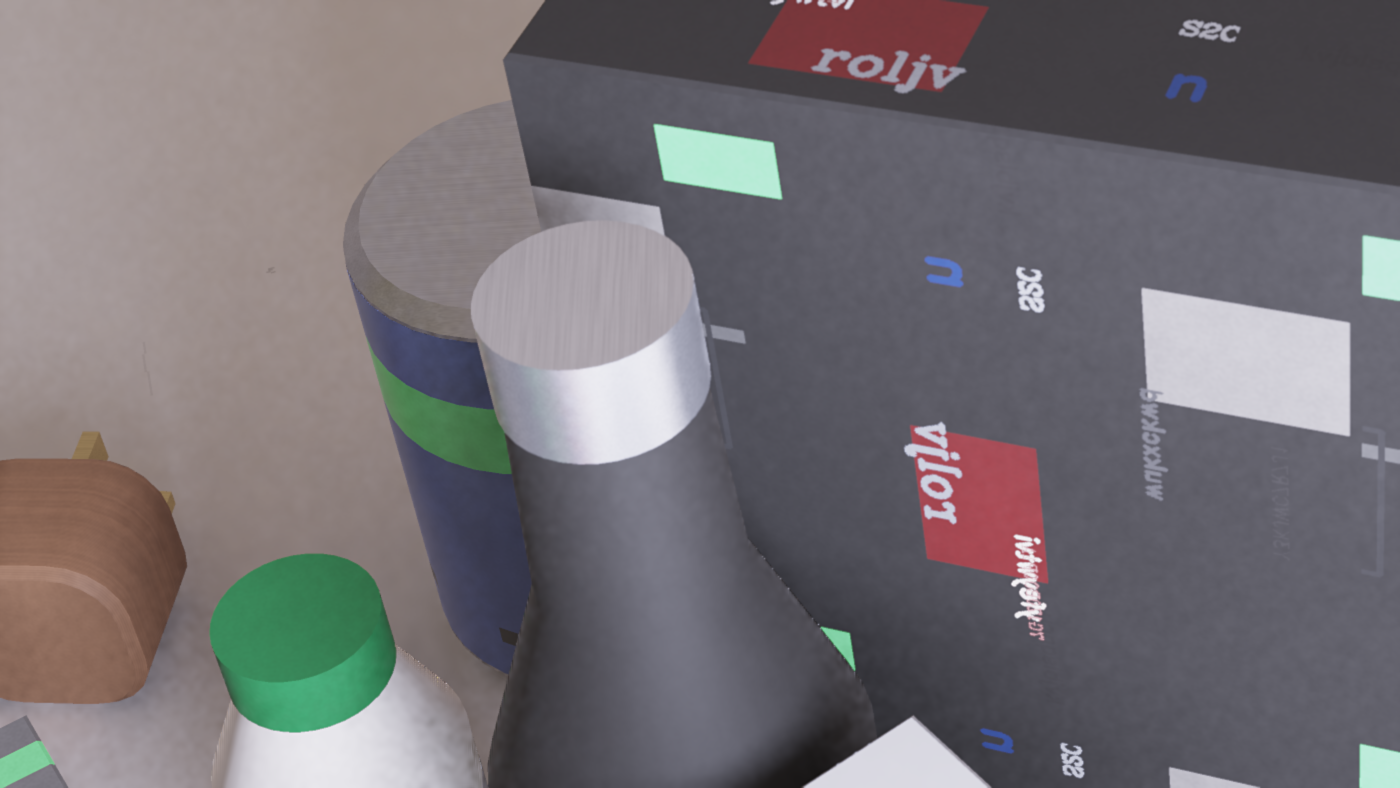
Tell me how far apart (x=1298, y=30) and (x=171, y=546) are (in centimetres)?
35.0

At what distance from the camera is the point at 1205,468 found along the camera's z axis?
17.46 inches

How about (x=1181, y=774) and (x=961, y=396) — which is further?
(x=1181, y=774)

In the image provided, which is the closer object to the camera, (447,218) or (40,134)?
(447,218)

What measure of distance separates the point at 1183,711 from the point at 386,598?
0.886 ft

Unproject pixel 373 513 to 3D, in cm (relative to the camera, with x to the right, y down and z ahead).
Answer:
(-7.5, 2.8, 73.1)

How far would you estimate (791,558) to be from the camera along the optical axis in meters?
0.49

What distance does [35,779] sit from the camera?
1.948 feet

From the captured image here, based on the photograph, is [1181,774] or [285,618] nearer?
[1181,774]

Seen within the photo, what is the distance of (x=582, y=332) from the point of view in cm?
41.5

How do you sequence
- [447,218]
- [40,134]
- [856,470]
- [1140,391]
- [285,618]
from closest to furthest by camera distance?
1. [1140,391]
2. [856,470]
3. [285,618]
4. [447,218]
5. [40,134]

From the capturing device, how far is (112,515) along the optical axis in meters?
0.68

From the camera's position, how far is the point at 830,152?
431 millimetres

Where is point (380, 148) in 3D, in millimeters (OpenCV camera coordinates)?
(-84, -65, 831)

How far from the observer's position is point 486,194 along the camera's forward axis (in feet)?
2.08

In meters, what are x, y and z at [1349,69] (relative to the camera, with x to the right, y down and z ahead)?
(0.085, -0.043, 0.415)

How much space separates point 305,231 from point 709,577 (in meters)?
0.39

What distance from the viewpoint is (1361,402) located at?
423 millimetres

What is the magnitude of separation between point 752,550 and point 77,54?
0.48 metres

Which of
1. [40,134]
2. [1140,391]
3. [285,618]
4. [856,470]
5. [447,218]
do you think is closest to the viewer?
[1140,391]

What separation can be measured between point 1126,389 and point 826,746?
0.07m

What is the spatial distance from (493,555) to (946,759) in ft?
0.73

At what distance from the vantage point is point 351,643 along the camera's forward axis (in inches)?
21.09
